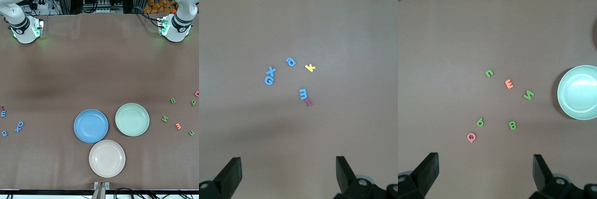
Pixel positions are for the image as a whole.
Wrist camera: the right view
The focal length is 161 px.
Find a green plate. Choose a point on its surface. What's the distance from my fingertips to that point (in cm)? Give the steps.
Where the fingertips would meet: pixel (486, 162), depth ≈ 16.4 cm
Green plate: pixel (586, 92), depth ≈ 59.9 cm
Ahead = object depth - fingertip depth = 59.9 - 16.4 = 43.5 cm
Right of the fingertips ≈ 34.7 cm
Down from the fingertips ≈ -9.6 cm
Total distance = √(ahead² + right² + down²) = √(43.5² + 34.7² + (-9.6)²) = 56.5 cm
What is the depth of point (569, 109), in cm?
60.0
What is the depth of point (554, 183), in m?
0.10
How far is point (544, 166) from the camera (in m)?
0.12
